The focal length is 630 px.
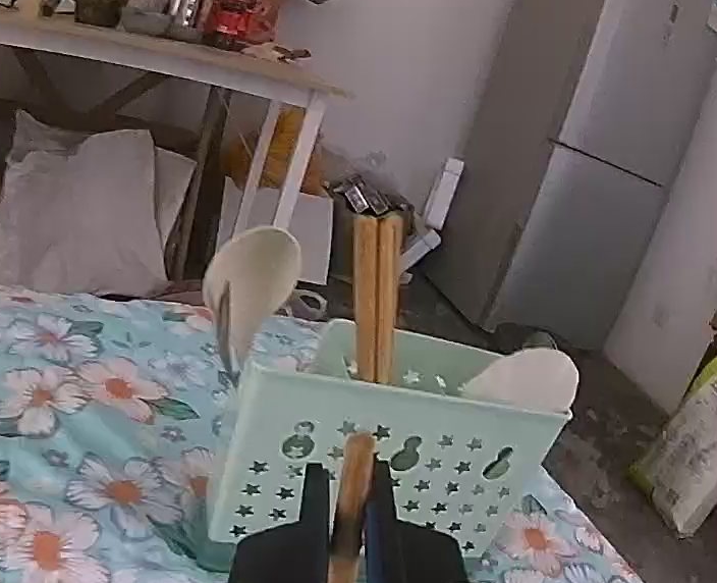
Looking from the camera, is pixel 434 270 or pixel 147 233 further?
pixel 434 270

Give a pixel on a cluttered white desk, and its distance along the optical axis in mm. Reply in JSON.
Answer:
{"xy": [38, 27], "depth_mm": 900}

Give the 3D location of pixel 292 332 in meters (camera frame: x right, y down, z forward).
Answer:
(-0.061, 0.038, 0.580)

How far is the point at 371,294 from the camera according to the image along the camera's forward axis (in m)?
0.257

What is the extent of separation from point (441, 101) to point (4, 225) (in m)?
1.732

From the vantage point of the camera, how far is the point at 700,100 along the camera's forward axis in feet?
6.750

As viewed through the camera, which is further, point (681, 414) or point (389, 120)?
point (389, 120)

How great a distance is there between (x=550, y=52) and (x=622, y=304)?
3.356ft

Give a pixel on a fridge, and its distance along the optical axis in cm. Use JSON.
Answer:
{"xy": [598, 119], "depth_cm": 198.0}

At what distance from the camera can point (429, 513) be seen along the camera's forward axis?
13.59 inches

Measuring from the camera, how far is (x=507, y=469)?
1.122 feet

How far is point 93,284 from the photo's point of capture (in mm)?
1549

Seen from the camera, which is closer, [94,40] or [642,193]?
[94,40]

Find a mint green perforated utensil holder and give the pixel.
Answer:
(391, 458)

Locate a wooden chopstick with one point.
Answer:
[344,577]

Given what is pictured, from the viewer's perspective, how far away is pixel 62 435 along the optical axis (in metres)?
0.348

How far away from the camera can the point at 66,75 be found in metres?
1.862

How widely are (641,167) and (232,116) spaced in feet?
4.828

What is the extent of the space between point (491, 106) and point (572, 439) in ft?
4.344

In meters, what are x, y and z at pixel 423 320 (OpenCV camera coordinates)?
(0.228, 0.101, 2.201)

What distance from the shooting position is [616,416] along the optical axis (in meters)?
1.959
